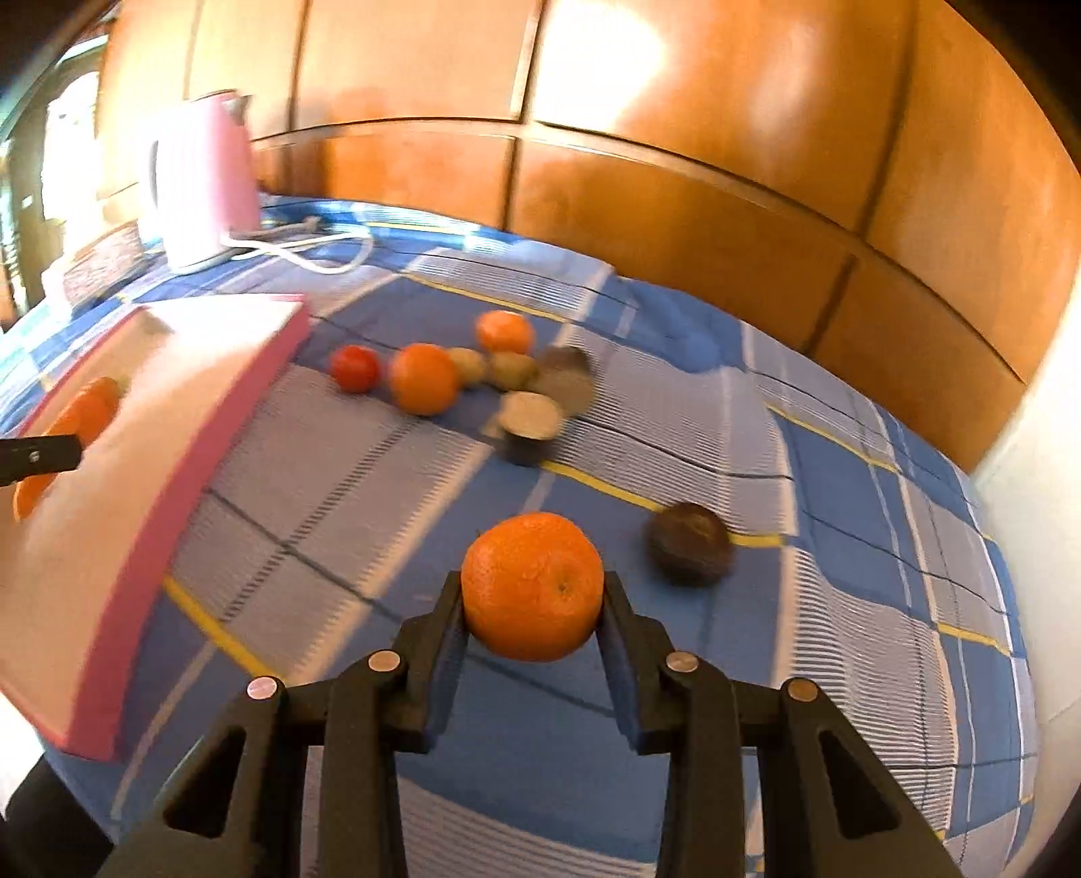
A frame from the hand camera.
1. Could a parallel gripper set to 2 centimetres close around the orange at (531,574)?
No
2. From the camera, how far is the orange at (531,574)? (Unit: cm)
10
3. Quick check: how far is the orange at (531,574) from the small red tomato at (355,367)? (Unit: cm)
18
